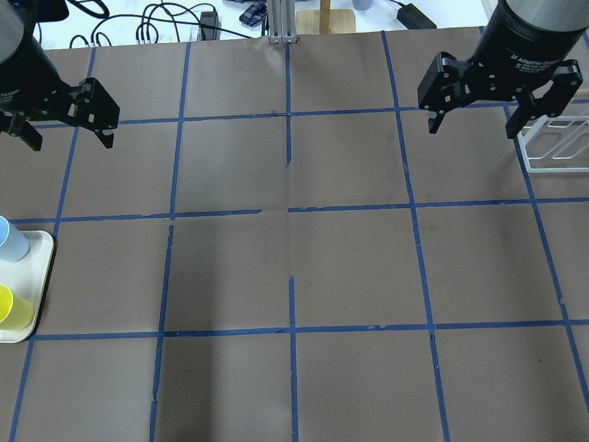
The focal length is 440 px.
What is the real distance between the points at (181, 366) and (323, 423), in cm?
26.3
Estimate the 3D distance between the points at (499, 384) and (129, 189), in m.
0.79
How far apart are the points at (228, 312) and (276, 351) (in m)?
0.11
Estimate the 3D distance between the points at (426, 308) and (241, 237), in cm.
37.2
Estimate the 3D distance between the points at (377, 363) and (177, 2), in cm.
111.3
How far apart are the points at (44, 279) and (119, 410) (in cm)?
29.5
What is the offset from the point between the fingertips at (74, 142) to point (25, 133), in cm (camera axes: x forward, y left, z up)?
-2.8, 4.5, 0.6
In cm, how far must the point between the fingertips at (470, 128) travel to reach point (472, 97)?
7.9
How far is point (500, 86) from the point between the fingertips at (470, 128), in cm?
8.6
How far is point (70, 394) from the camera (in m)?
0.76
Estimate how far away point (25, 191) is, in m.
0.94
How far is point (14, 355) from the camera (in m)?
0.80
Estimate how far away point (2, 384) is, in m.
0.77
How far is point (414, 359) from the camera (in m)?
0.75
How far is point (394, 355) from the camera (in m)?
0.76
